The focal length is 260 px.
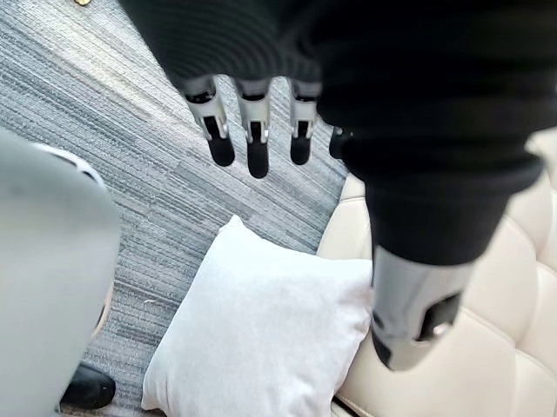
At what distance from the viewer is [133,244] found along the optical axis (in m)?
0.534

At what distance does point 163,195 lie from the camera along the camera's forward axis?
576mm

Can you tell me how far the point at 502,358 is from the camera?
43.5 centimetres

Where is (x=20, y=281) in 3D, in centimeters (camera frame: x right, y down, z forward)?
(-14.3, 3.5, 14.0)

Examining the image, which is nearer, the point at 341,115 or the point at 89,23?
the point at 341,115

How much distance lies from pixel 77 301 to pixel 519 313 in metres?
0.646

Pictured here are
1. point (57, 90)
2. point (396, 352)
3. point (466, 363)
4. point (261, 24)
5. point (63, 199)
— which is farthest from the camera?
point (57, 90)

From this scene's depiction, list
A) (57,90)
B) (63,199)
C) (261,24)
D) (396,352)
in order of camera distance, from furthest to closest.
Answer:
(57,90) → (63,199) → (396,352) → (261,24)

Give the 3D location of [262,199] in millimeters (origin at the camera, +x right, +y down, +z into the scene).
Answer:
(-65, -44, 698)

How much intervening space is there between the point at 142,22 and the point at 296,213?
686 millimetres

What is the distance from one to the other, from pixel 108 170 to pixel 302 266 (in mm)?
432

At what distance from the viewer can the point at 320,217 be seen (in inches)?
30.94

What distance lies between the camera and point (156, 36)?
68 millimetres

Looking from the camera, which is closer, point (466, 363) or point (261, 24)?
point (261, 24)

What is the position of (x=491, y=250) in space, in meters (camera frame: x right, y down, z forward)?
(0.340, 0.058, 0.441)

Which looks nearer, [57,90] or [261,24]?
[261,24]

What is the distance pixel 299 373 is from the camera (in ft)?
1.105

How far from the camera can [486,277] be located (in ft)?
1.404

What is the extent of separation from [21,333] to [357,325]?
1.092 feet

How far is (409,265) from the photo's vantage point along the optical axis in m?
0.069

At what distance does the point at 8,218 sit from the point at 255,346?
1.034 ft

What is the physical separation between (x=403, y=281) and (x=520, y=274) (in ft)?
1.911

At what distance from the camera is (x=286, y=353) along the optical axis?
0.351 metres
